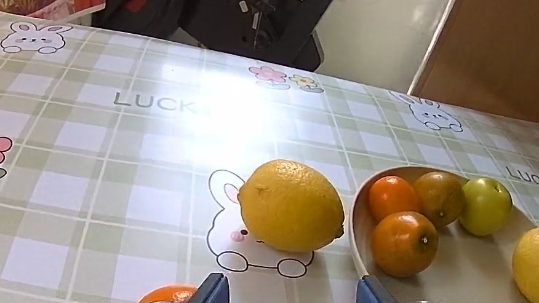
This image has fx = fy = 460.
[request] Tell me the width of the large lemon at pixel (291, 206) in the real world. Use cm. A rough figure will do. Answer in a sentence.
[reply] The width across the large lemon at pixel (291, 206) works out to 6 cm.
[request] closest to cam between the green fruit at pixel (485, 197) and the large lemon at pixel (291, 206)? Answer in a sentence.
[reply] Of the green fruit at pixel (485, 197) and the large lemon at pixel (291, 206), the one in front from the camera's view is the large lemon.
